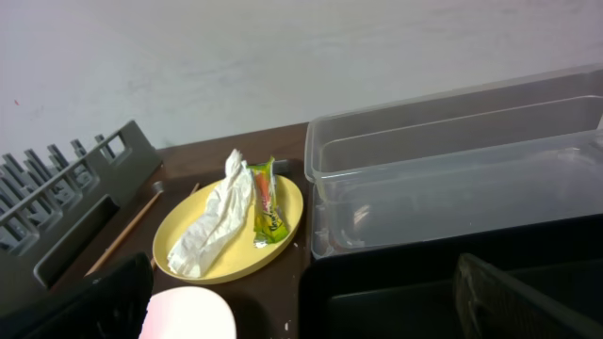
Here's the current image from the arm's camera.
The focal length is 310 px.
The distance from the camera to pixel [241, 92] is 60.5cm.
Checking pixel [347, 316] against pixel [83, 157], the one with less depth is pixel [347, 316].
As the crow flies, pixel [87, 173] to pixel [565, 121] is 62.9cm.
